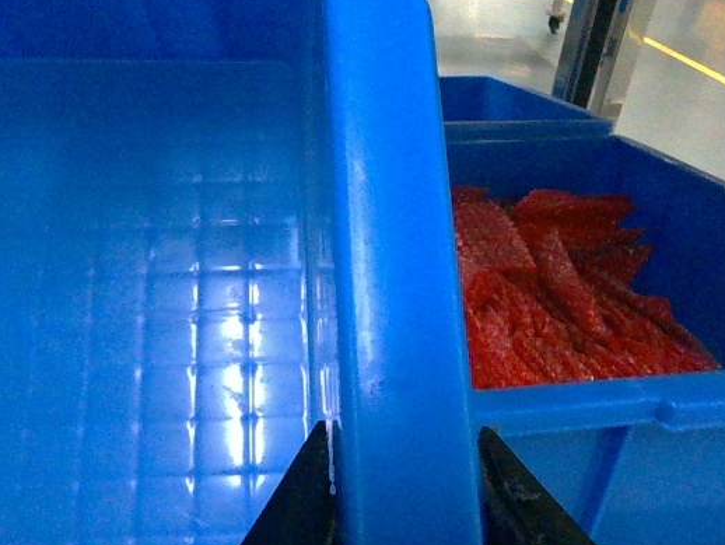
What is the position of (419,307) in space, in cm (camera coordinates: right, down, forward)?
(0.8, 0.5, 7.6)

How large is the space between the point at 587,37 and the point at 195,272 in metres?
0.87

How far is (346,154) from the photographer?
0.08 meters

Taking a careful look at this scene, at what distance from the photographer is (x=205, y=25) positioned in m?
0.25

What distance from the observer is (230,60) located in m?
0.27

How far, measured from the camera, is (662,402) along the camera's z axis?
0.24 meters

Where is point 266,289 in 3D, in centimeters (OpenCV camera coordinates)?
(-4.1, 0.7, 23.5)

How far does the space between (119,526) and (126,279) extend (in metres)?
0.10

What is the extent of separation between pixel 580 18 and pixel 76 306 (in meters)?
0.90

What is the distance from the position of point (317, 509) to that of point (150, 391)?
16.7 cm

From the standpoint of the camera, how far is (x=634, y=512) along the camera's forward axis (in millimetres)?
295

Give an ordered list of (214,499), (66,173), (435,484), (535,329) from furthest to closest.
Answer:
(535,329) > (66,173) > (214,499) > (435,484)

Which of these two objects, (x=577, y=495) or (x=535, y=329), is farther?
(x=535, y=329)

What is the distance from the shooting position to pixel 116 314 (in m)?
0.23

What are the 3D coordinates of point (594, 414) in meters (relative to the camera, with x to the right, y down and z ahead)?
(0.099, 0.061, 0.239)

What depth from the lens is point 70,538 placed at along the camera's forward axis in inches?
7.61

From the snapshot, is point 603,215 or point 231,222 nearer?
point 231,222

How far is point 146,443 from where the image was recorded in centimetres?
20.8

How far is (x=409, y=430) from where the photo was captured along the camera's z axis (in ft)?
0.23

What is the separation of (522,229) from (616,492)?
0.38m

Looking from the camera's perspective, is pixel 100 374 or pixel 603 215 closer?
pixel 100 374

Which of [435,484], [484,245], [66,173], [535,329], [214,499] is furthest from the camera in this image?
[484,245]

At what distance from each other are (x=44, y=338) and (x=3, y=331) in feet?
0.05
